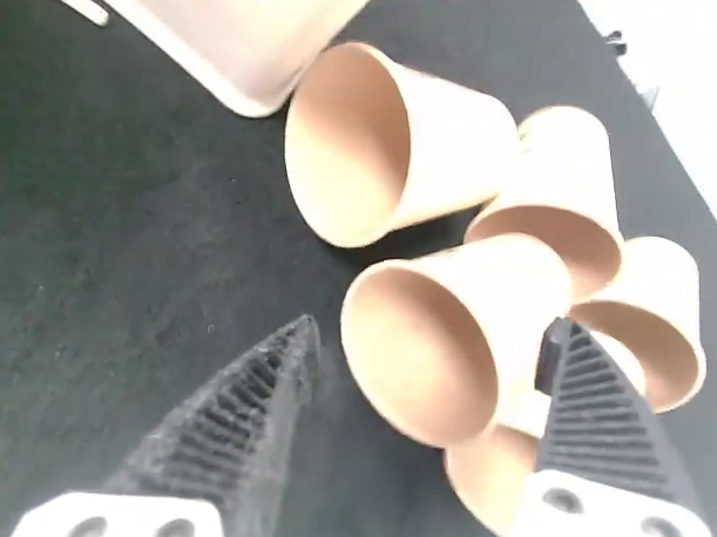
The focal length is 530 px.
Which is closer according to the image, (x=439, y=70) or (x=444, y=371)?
(x=444, y=371)

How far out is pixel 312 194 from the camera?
23.1 centimetres

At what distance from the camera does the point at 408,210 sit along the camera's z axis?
0.635ft

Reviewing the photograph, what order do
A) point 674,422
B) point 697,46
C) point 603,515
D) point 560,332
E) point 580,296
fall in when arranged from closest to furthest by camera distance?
point 603,515, point 560,332, point 580,296, point 674,422, point 697,46

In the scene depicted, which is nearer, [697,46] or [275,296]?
[275,296]

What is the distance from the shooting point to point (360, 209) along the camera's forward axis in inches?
9.34

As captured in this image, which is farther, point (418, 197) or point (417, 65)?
point (417, 65)

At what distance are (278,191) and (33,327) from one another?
104mm

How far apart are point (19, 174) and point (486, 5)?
0.291 meters

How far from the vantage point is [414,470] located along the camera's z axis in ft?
0.797

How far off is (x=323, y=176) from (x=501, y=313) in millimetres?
100

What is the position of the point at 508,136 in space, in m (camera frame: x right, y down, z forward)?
(0.069, -0.061, 0.246)

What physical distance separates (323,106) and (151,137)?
7.2cm

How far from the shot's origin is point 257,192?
0.222 m

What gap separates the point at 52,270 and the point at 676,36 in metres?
1.518

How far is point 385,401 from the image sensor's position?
219 mm

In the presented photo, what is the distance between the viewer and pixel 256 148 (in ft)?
0.741

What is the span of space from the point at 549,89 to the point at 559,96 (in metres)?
0.010

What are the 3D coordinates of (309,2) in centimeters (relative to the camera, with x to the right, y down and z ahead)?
(-1.5, -8.3, 16.5)

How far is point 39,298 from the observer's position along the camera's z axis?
0.171m

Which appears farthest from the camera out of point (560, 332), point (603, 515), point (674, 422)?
point (674, 422)

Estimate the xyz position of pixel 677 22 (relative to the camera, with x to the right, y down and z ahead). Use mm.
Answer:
(775, -597, 1284)

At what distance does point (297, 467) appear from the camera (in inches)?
8.28
